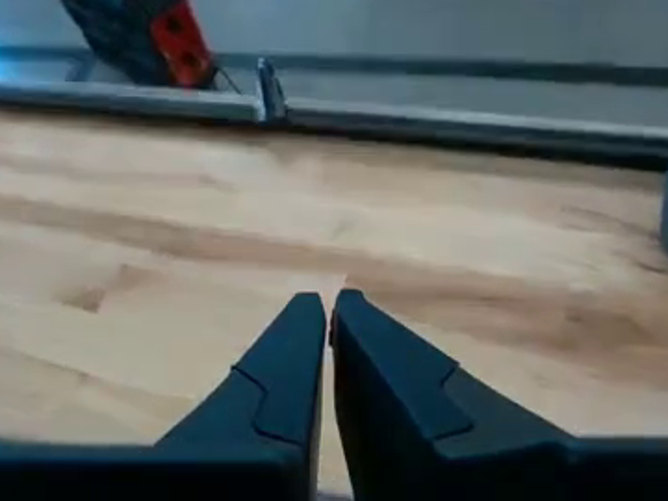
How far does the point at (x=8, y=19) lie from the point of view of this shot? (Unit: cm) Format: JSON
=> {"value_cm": 237.1}
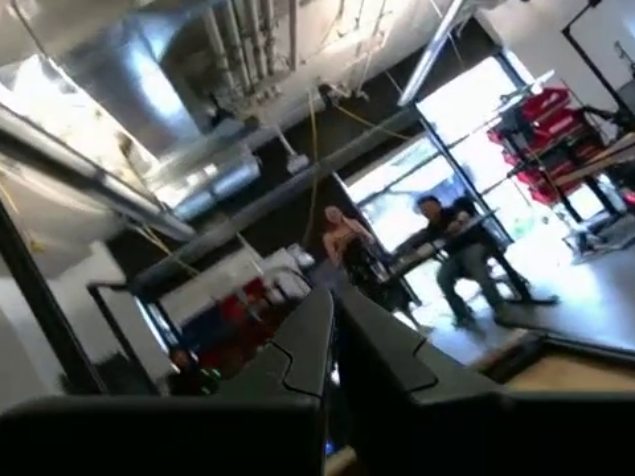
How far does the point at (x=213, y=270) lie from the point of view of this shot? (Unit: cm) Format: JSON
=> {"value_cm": 510.4}
